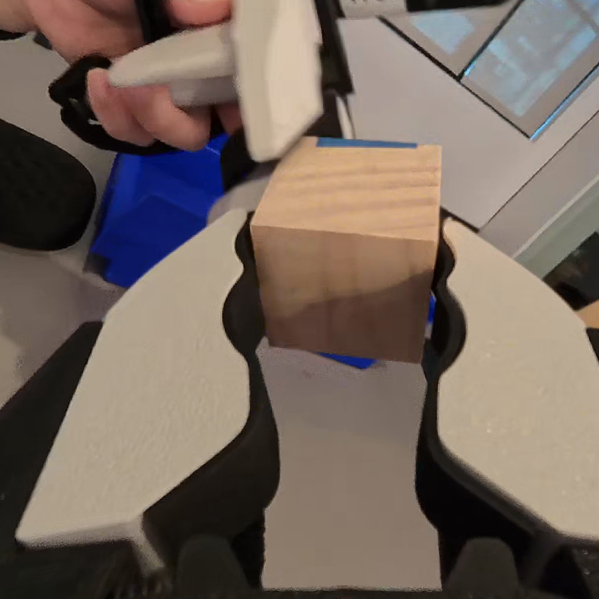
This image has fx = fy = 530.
Find the depth of the point at (253, 483).
2.9 inches
From where this photo was taken, how far away is the cube seen at (347, 249)?
4.3 inches
Estimate how far from the lens the point at (43, 470) is.
2.8 inches
distance camera the point at (135, 229)
15.3 inches
Camera-to-point at (286, 218) range?
4.4 inches
With the point at (141, 312) as zero, what's the depth of the point at (357, 491)?
13.4 inches
Report the depth value at the point at (436, 107).
121.3 inches
